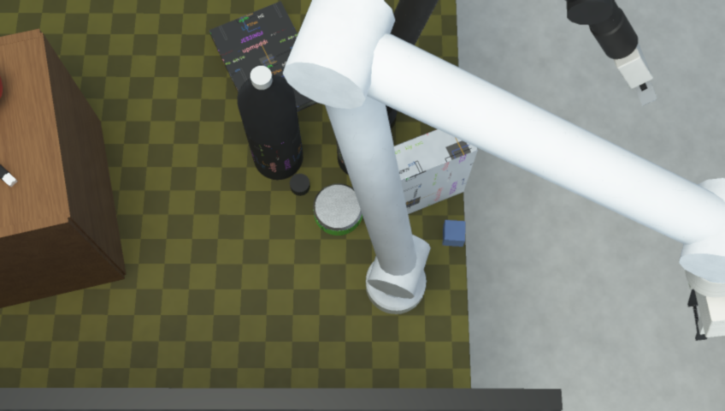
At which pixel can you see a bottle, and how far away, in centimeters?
(271, 123), 133.4 centimeters

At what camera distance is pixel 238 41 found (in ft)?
5.323

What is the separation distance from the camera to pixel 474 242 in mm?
2202

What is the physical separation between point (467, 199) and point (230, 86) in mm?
827

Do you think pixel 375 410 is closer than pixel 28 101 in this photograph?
Yes

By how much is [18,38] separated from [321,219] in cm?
54.6

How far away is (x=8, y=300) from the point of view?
4.761 ft

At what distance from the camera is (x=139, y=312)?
1478mm

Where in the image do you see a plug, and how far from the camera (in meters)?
(7, 176), 1.207 meters

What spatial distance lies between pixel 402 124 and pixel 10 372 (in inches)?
30.71

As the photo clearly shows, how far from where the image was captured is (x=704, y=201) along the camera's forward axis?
0.855 metres

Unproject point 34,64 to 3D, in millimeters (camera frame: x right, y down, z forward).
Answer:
(-471, -202, 1276)

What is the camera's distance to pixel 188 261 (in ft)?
4.942

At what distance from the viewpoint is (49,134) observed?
1.241 m

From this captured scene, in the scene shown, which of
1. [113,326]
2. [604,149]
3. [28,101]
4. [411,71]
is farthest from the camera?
[113,326]

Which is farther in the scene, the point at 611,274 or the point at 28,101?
the point at 611,274

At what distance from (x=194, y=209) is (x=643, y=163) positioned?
0.891 metres

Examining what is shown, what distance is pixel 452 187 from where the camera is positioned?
4.929ft

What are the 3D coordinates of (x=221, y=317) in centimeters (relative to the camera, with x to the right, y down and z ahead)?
(-23.4, 18.5, 147.6)
